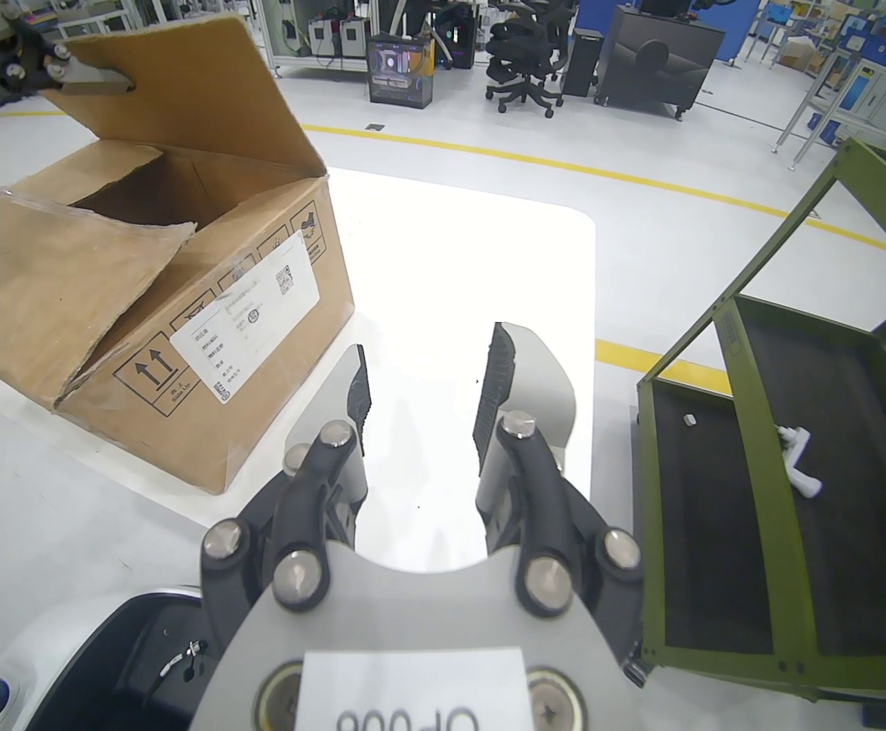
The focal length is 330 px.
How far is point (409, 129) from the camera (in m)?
2.300
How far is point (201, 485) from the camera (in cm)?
25.0
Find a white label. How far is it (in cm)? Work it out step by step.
Position in the image: (248, 325)
Endpoints: (195, 372), (313, 272)
Size in the image = √((313 - 195)² + (372 - 272)²) = 155 px
Actual size ≈ 12.4 cm
Distance from the camera = focal length × actual size / size in the image = 330 × 12.4 / 155 = 26.4 cm
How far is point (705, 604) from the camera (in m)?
0.602
